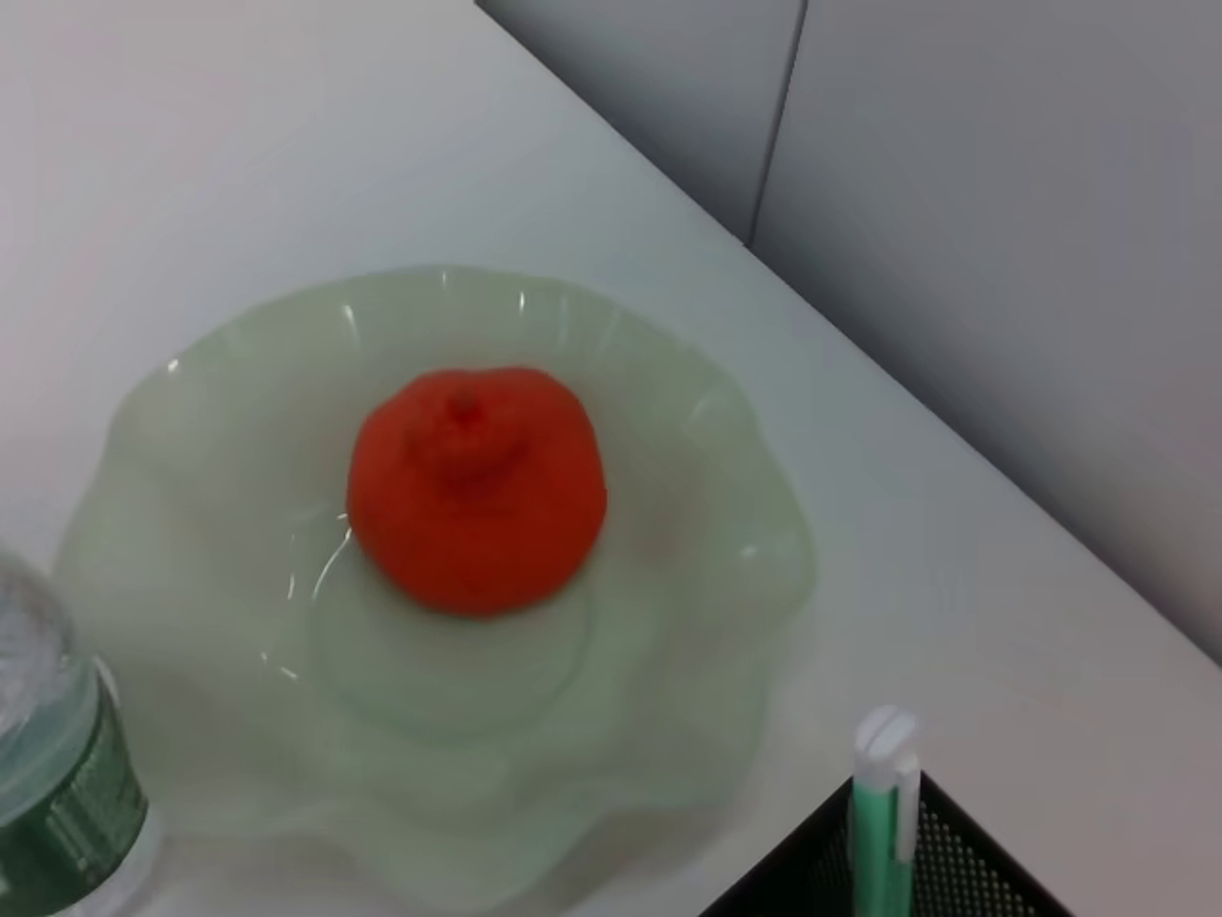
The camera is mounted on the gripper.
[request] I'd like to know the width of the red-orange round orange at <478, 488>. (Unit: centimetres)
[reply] The red-orange round orange at <478, 488> has a width of 8.2 cm.
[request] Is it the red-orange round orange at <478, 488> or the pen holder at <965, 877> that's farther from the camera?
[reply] As for the red-orange round orange at <478, 488> and the pen holder at <965, 877>, the farther away is the red-orange round orange.
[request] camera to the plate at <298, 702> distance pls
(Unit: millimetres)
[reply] The plate at <298, 702> lies at roughly 357 mm from the camera.
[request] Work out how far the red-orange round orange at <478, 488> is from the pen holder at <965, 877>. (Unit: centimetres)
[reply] The Euclidean distance from the red-orange round orange at <478, 488> to the pen holder at <965, 877> measures 17.2 cm.
